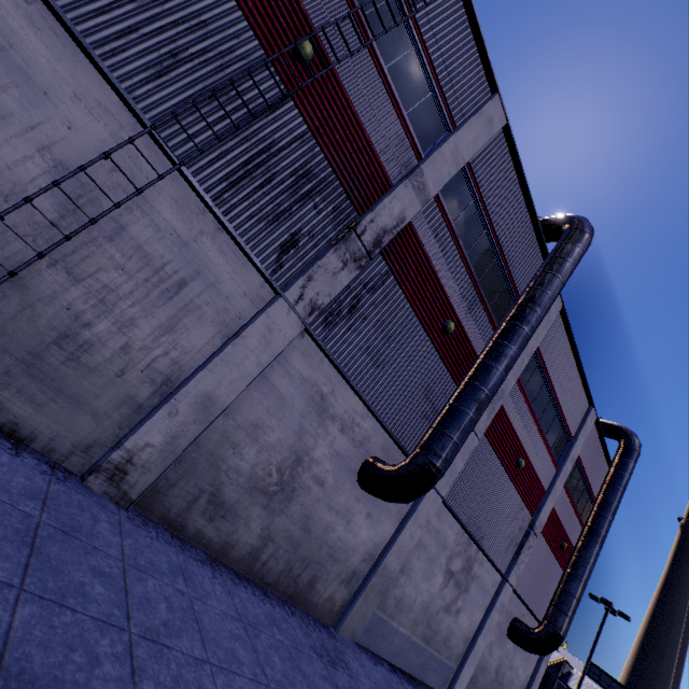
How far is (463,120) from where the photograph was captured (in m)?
10.5

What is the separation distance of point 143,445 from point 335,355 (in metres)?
4.51

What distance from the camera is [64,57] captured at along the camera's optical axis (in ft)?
17.3

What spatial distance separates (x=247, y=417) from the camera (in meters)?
7.60

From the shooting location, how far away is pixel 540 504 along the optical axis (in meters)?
16.4

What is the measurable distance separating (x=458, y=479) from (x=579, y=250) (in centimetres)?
907

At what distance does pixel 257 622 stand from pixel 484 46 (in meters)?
15.8

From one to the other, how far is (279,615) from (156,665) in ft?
15.0

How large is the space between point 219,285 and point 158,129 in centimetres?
285

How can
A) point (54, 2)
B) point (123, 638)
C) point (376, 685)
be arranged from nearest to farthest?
point (123, 638), point (54, 2), point (376, 685)

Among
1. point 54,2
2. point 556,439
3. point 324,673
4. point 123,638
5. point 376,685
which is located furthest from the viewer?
point 556,439

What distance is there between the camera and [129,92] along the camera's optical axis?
5.79 meters

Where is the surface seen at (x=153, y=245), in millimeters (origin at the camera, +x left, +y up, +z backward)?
(3454, 1780, -6227)

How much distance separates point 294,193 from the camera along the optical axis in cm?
766

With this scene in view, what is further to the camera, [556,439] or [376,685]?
[556,439]

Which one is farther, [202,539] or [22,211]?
[202,539]

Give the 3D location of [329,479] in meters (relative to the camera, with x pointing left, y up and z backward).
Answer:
(0.38, -3.57, -9.10)

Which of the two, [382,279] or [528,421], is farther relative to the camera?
[528,421]

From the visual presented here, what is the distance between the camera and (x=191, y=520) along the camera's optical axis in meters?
7.15

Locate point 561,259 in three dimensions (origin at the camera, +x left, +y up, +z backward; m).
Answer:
(-7.29, 2.84, -11.58)

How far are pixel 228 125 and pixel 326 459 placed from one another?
7810mm

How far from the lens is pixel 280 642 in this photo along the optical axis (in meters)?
6.45

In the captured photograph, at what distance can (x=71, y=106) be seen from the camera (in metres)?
5.39
